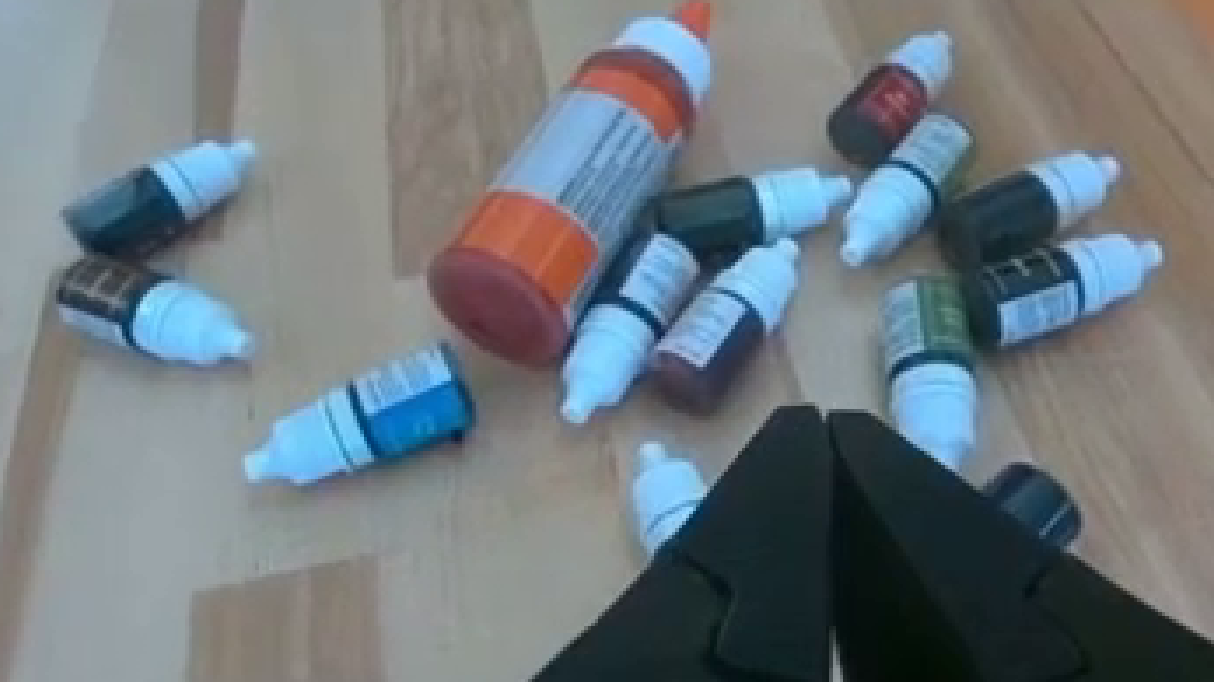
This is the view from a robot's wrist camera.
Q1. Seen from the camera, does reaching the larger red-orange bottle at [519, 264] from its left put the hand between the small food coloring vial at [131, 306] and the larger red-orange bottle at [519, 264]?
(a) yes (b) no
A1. (a)

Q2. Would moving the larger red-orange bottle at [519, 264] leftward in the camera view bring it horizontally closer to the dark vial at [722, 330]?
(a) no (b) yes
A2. (a)

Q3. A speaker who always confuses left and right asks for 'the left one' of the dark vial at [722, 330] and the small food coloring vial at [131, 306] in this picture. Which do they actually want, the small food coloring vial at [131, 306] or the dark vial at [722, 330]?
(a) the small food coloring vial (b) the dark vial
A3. (b)

